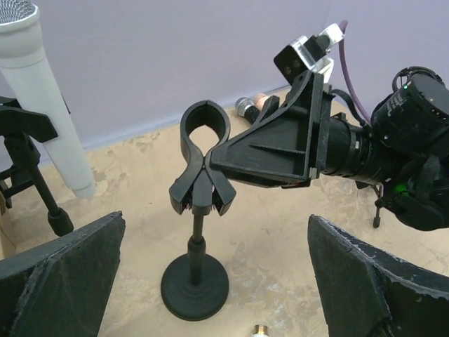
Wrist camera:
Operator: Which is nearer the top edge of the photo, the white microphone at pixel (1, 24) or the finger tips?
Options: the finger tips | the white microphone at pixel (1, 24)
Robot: the white microphone at pixel (1, 24)
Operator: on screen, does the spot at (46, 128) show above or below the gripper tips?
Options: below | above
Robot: above
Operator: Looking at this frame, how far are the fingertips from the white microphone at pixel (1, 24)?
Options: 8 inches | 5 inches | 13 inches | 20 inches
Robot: 8 inches
